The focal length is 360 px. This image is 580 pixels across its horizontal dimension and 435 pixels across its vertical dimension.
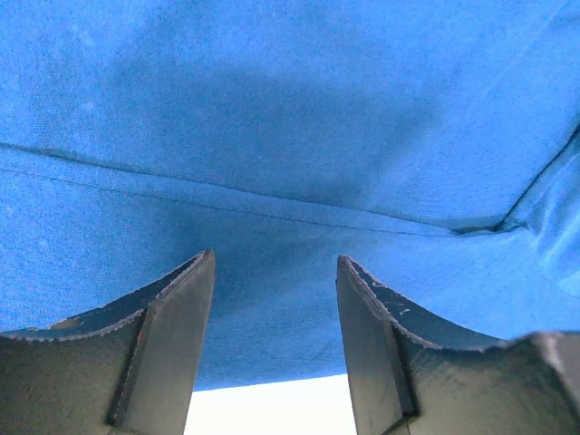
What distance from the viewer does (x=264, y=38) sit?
0.442 feet

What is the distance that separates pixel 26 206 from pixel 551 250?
11.71 inches

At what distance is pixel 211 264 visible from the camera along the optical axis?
141 mm

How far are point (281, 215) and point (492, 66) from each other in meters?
0.130

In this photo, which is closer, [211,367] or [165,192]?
[165,192]

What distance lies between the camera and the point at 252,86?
0.139 metres

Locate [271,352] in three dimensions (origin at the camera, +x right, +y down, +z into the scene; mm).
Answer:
(-9, 70, 187)

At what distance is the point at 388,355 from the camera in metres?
0.070

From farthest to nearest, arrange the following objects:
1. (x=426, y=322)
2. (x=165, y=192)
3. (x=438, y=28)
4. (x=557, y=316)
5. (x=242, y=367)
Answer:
1. (x=557, y=316)
2. (x=242, y=367)
3. (x=438, y=28)
4. (x=165, y=192)
5. (x=426, y=322)

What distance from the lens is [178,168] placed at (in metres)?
0.140

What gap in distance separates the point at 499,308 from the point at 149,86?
0.258 meters

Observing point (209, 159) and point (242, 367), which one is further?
point (242, 367)

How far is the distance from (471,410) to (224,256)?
12.4cm

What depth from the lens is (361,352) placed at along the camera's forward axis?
0.315 ft

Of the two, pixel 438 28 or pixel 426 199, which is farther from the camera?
pixel 426 199

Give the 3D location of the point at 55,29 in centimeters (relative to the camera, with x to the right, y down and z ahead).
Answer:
(-7.4, -6.1, 11.2)

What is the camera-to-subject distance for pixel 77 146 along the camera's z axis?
0.416ft

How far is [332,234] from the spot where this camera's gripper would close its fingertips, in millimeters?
38

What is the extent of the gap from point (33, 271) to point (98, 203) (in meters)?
0.036

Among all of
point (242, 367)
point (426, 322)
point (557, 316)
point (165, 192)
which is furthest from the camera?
point (557, 316)

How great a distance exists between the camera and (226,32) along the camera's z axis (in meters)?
0.129

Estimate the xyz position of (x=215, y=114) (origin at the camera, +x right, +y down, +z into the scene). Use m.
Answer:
(-0.029, -0.041, 0.137)

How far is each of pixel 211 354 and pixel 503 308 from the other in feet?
0.672

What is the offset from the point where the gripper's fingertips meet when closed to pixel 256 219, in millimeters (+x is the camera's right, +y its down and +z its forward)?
(-8, -18, 7)

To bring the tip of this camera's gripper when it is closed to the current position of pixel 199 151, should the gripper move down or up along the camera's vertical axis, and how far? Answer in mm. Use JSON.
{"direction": "up", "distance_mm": 45}

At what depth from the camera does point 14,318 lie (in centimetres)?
13.5

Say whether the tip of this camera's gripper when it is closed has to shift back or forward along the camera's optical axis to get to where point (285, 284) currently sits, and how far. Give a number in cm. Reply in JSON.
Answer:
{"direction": "forward", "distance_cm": 2.5}
